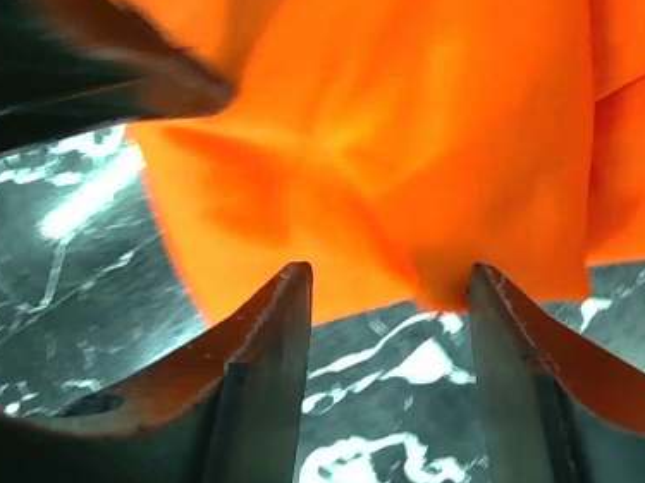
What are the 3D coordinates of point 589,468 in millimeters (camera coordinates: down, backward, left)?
(21, -60, -24)

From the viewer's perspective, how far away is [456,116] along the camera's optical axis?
14.8cm

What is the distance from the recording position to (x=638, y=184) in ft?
0.529

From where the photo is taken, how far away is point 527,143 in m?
0.147

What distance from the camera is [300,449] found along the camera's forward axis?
279mm

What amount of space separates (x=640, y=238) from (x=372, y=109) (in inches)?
3.01

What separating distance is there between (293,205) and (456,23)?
71mm

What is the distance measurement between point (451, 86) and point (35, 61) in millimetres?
87

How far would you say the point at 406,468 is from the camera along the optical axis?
253mm

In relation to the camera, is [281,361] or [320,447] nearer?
[281,361]

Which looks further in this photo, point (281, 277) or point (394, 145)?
point (394, 145)

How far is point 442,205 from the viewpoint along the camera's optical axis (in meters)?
0.154

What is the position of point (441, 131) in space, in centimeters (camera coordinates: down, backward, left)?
(-2.5, -15.1, -2.7)

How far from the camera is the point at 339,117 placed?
173mm

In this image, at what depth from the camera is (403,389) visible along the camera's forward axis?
242 millimetres

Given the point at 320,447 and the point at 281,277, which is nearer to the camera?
the point at 281,277

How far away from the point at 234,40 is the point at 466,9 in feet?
0.232

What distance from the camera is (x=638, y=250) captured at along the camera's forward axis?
16.7 centimetres

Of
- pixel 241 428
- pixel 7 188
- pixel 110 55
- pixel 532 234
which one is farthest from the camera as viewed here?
pixel 7 188

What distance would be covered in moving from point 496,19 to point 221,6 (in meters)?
0.085

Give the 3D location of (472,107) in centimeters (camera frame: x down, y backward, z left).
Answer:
(-3.0, -14.6, -3.3)

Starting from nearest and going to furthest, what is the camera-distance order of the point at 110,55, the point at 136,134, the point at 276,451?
1. the point at 276,451
2. the point at 110,55
3. the point at 136,134

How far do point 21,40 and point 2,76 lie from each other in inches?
0.46
